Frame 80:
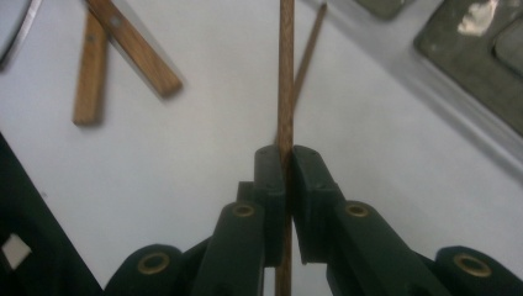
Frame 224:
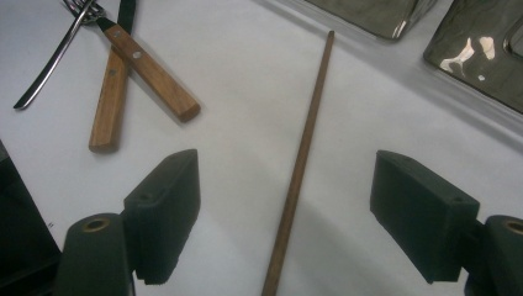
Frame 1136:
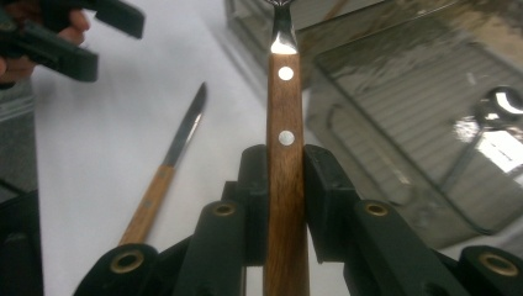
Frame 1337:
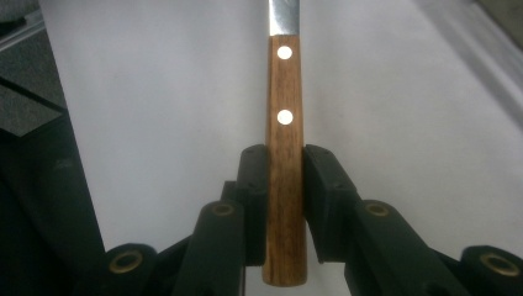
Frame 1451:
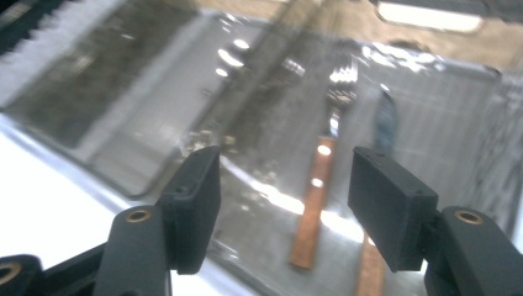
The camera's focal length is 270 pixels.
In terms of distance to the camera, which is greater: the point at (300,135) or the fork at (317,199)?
the point at (300,135)
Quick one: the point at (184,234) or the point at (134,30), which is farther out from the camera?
the point at (134,30)
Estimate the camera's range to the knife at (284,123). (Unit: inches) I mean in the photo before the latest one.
3.5in
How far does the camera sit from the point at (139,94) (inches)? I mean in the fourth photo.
6.3in
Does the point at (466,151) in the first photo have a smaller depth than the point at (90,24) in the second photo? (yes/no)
yes
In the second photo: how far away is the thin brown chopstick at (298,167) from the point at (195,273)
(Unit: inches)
3.1in
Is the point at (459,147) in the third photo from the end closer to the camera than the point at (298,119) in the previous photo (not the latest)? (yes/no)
no
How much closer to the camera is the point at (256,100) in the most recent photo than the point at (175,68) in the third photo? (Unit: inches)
3.8in
